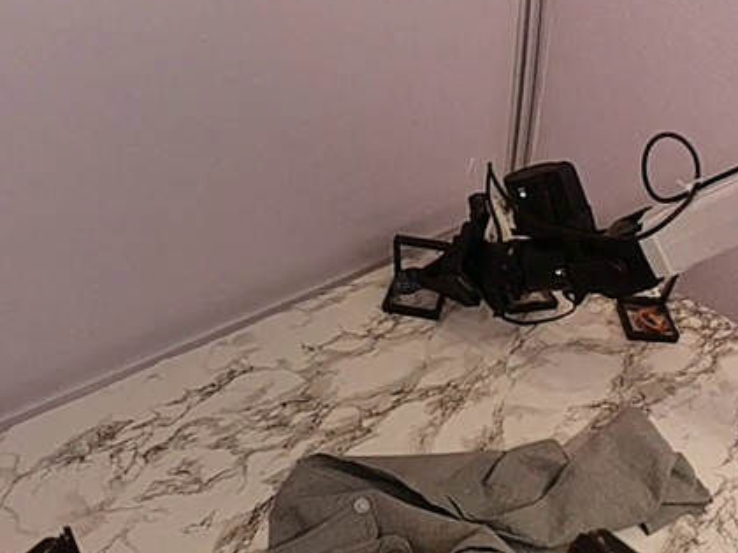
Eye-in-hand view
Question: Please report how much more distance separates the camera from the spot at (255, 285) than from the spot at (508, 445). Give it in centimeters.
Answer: around 16.9 centimetres

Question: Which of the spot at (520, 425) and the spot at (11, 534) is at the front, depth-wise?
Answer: the spot at (11, 534)

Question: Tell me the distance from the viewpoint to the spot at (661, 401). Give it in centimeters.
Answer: around 58.0 centimetres

